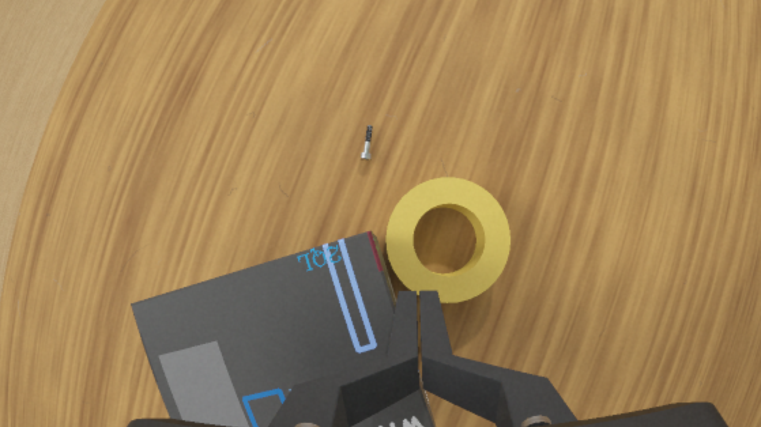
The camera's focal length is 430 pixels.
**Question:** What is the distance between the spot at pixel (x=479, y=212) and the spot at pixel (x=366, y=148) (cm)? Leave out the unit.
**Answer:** 6.1

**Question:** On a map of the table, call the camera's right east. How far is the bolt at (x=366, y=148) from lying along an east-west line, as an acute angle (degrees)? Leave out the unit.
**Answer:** 84

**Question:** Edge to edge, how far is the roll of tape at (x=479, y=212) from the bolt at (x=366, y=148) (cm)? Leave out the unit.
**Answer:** 2.4

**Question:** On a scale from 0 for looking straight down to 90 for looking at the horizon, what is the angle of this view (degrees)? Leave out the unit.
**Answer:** 4

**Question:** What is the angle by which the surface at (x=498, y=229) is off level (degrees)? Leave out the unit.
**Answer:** 0

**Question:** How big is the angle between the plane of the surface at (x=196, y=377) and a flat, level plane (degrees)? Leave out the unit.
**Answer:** 0

